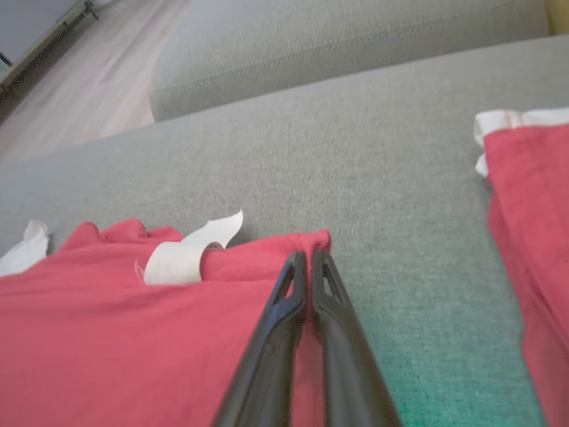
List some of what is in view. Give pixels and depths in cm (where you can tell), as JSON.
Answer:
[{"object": "red hem", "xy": [163, 332]}, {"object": "white label", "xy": [175, 267], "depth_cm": 12.4}]

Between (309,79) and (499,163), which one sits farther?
(309,79)

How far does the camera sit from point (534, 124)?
0.381 feet

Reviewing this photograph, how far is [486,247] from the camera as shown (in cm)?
11.6

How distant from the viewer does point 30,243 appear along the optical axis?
0.220 metres

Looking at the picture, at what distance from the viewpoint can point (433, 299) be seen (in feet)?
0.366

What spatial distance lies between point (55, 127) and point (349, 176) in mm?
1745

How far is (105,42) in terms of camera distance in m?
1.973

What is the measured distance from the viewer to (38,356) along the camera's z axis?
0.124 metres

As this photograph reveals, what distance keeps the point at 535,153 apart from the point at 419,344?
88mm

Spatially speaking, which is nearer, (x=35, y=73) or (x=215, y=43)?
(x=215, y=43)

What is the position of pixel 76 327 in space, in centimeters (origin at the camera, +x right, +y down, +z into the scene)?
(-9.0, 4.9, 12.7)

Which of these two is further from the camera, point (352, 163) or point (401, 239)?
point (352, 163)

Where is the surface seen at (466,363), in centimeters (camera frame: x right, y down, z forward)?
(6.6, 5.4, 9.6)

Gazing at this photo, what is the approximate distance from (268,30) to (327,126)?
0.259 meters

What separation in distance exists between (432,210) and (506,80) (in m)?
0.118

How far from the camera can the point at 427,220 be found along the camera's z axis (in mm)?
132

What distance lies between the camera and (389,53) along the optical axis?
0.335m
